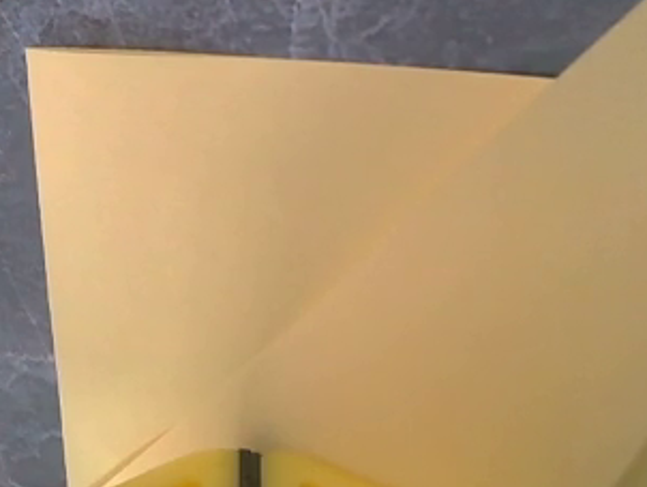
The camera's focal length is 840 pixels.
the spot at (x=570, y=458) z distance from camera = 75 mm.
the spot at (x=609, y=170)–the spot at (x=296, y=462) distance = 43 mm.
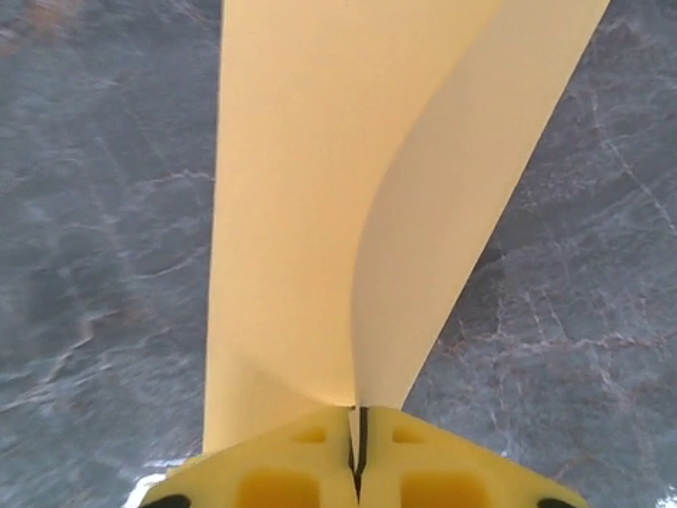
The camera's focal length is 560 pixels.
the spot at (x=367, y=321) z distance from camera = 128 mm.
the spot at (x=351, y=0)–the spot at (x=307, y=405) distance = 91 mm.
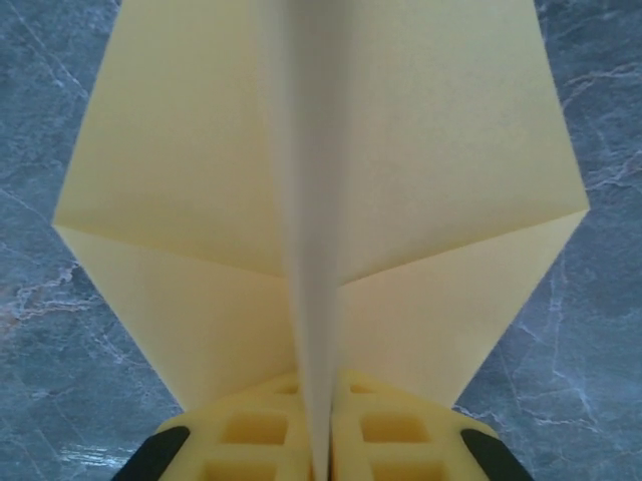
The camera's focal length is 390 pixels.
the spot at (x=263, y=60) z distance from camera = 69 mm.
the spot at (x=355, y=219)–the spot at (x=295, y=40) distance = 33 mm.
